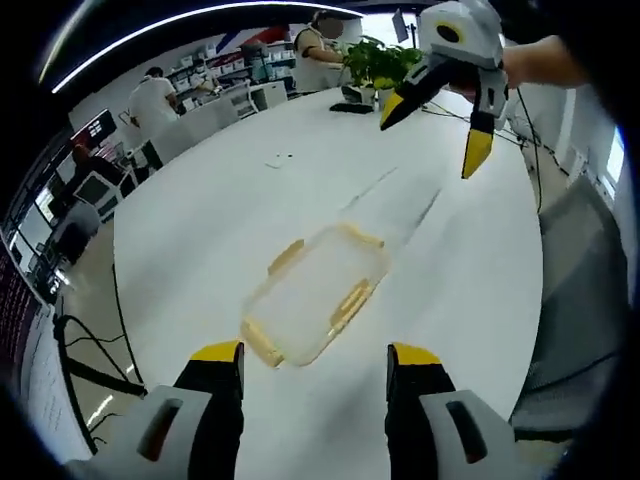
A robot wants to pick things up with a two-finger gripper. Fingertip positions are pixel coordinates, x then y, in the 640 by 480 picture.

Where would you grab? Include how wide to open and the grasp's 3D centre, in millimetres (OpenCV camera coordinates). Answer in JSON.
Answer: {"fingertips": [[265, 289], [311, 242]], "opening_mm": 88, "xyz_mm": [-34, 21, 266]}

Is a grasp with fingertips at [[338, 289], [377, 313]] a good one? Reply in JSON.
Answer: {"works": true}

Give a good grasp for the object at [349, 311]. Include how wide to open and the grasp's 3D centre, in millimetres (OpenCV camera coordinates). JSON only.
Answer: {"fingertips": [[342, 297], [367, 313]], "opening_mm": 34, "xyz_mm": [41, 62, 220]}

